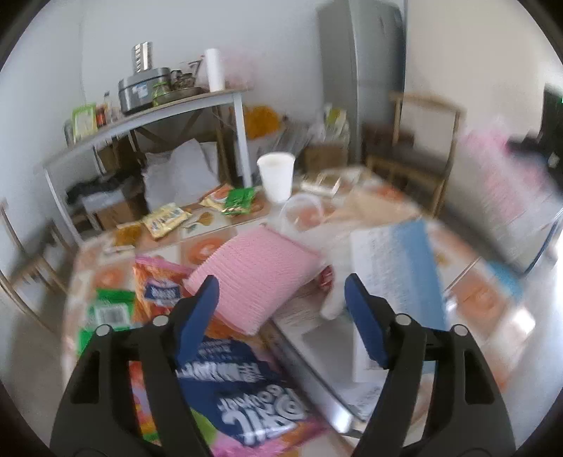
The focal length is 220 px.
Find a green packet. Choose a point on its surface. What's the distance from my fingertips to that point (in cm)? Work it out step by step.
Where the fingertips would meet: at (282, 280), depth ≈ 13.1 cm
Green packet: at (239, 199), depth ≈ 39.3 cm
Forward = object depth - fingertip depth = 39.3 - 13.1 = 26.2 cm
Right of the fingertips ≈ -8.0 cm
Down from the fingertips ≈ -8.0 cm
Distance = sqrt(forward^2 + right^2 + down^2) = sqrt(26.2^2 + (-8.0)^2 + (-8.0)^2) = 28.5 cm
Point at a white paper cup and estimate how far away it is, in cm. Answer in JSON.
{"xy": [280, 184], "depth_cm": 41.5}
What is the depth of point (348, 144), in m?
1.681
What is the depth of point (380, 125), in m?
1.316
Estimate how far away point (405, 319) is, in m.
0.070
